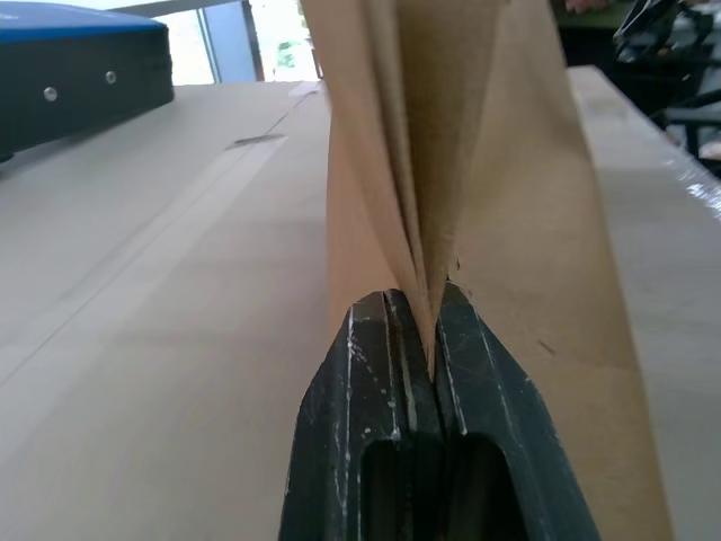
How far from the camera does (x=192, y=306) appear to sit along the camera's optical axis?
22.2cm

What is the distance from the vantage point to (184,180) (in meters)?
0.361

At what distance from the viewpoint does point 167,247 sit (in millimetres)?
272

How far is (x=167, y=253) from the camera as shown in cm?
26.7

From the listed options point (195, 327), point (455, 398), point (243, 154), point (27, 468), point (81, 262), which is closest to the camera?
point (455, 398)

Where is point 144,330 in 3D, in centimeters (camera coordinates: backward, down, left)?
(-20.9, 2.8, 10.2)

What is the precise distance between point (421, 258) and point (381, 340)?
0.046ft

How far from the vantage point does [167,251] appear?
0.268 meters

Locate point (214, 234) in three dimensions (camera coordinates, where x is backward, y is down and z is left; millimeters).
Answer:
(-281, -23, 92)

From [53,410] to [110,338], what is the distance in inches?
1.60

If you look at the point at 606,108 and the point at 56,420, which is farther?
the point at 606,108

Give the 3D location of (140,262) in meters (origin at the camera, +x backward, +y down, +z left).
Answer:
(-0.261, -0.005, 0.130)

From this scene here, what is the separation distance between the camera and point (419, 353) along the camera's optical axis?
0.066 meters

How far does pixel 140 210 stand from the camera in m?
0.321

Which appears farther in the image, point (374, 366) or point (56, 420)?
point (56, 420)

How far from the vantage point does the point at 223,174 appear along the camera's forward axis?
0.369 m

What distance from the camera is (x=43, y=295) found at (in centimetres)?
24.2

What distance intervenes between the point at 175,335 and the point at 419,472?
17.4cm

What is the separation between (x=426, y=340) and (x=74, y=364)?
19.0 centimetres

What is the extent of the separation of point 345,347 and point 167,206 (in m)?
0.298

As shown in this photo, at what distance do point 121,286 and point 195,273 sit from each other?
1.58 inches

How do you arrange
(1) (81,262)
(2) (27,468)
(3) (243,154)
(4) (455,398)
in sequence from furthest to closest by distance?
(3) (243,154) → (1) (81,262) → (2) (27,468) → (4) (455,398)

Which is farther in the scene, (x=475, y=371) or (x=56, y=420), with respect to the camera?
(x=56, y=420)
